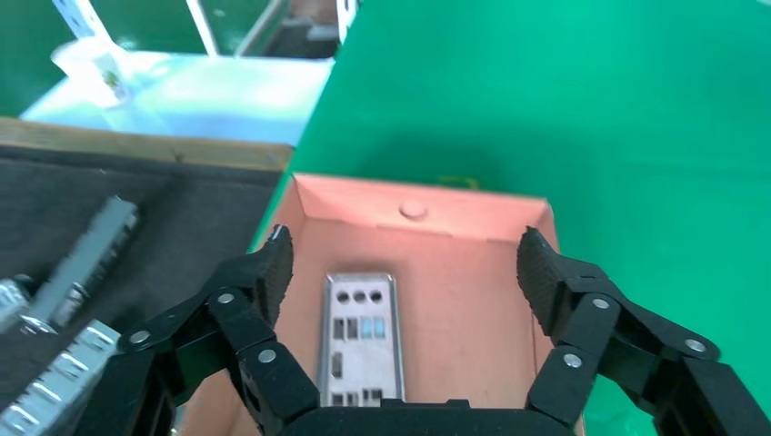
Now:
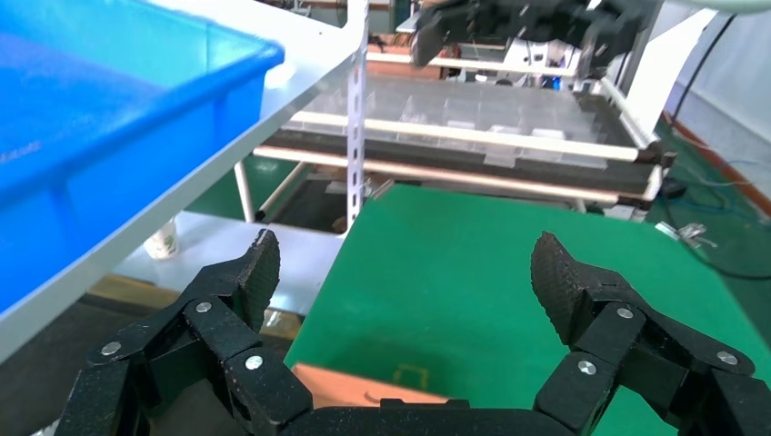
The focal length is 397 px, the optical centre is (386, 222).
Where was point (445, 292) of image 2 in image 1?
[482, 85]
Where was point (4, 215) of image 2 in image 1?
out of view
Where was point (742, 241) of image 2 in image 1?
out of view
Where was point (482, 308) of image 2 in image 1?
[535, 99]
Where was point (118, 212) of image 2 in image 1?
out of view
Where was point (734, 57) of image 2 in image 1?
out of view
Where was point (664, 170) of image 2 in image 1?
out of view
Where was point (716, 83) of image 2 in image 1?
out of view
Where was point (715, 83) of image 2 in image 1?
out of view
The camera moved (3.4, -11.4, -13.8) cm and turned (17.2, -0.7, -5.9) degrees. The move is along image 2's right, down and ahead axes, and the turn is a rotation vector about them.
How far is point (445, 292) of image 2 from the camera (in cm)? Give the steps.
Same point in image 1: (482, 85)
Lens distortion: small
Without the rotation = (482, 85) rotated by (-17.2, 0.7, 5.9) degrees = (489, 219)
Shift in y = 219 - 292 = -73 px
Pixels from centre = 219 - 222 = -3 px
Depth = (focal length × move down - pixels from centre × move ahead) / shift = (397 × (-11.4) - (-3) × (-13.8)) / (-73) = (-4525.8 - 41.4) / (-73) = -4567.2 / (-73) = 62.6 cm
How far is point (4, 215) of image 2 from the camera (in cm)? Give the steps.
Same point in image 1: out of view, so can't triangulate
Estimated depth ≈ 15.3 cm
